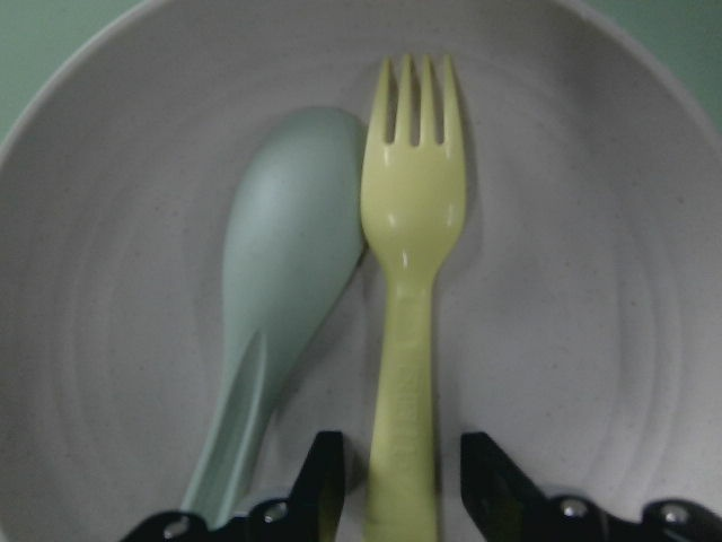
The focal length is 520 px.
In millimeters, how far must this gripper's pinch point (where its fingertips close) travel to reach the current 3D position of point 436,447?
17

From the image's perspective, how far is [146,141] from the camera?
13.4cm

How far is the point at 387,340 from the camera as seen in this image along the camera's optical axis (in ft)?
0.458

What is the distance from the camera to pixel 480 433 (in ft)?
0.484

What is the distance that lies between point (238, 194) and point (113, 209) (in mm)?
33

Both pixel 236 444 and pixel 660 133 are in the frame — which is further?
pixel 236 444

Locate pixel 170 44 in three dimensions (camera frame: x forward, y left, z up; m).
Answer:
(0.124, 0.045, 0.054)

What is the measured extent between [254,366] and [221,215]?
1.62 inches

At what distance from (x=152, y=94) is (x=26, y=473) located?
4.04 inches

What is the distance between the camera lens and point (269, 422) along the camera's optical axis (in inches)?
5.76

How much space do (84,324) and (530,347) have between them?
121 mm

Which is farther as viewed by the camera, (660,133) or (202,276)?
(202,276)

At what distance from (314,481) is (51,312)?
80mm

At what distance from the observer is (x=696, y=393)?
0.439 ft

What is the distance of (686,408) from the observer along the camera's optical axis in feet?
0.444

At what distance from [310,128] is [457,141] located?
1.47 inches

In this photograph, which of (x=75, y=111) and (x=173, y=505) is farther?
(x=173, y=505)

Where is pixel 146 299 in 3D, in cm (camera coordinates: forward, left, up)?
(14.2, 5.9, -0.7)

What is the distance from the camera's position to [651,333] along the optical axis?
139 mm

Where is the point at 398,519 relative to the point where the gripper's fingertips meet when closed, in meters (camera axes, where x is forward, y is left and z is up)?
(-0.021, 0.003, -0.008)

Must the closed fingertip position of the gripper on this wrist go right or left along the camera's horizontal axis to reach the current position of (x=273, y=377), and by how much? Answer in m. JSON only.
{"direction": "left", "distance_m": 0.036}

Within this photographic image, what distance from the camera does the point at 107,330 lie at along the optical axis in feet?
0.462

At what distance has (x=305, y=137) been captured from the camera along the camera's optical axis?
0.434 feet

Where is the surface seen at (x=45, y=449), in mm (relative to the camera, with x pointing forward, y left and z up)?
(137, 83, -47)
